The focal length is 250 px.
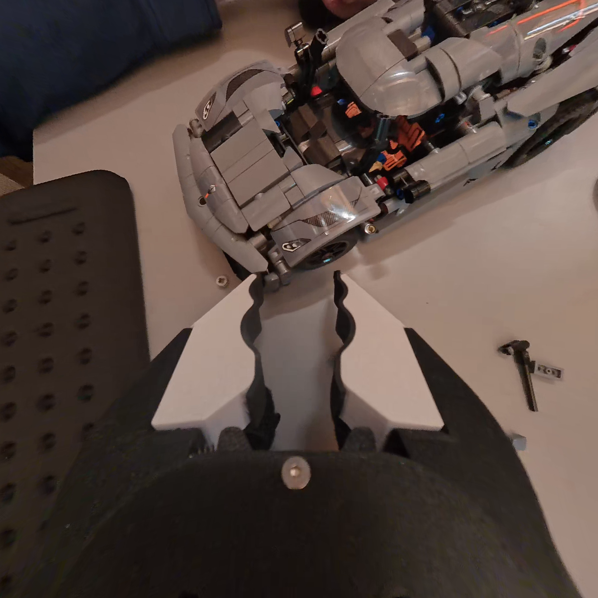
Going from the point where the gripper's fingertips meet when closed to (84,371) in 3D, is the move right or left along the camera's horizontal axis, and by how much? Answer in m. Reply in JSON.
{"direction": "left", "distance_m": 0.128}

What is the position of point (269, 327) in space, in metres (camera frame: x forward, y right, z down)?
(0.169, -0.020, 0.019)

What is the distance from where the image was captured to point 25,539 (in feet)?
0.433

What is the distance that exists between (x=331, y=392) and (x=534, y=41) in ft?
0.670

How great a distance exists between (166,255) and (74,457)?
0.131 meters

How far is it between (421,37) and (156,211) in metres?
0.196

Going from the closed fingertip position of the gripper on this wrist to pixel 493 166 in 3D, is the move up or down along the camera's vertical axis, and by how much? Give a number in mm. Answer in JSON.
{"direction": "up", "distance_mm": 68}

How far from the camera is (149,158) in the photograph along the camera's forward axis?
0.663 feet

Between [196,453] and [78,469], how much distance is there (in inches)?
0.93

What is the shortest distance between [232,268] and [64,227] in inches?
4.66

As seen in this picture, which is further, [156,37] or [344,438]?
[156,37]

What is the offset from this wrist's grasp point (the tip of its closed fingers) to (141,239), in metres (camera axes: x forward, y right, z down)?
(0.035, -0.118, -0.030)

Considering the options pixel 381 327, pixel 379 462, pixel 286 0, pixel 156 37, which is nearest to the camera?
pixel 379 462

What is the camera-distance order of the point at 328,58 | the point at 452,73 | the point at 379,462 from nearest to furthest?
the point at 379,462
the point at 452,73
the point at 328,58

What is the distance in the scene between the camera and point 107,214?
0.571 ft

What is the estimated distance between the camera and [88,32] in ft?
0.591

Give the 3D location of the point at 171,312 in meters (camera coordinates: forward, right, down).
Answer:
(0.175, -0.089, 0.009)

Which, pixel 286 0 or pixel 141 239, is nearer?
pixel 141 239

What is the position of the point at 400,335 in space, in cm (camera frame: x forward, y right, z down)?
(8.9, 3.6, 1.3)

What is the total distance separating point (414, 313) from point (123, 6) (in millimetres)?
295

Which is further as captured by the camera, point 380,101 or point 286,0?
point 286,0

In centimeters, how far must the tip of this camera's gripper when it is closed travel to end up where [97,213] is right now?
14.7

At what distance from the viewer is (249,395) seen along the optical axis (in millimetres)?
69

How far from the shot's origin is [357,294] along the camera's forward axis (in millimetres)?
111

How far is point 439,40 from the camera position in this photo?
12.8cm

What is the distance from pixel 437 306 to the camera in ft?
0.544

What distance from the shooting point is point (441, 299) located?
0.167m
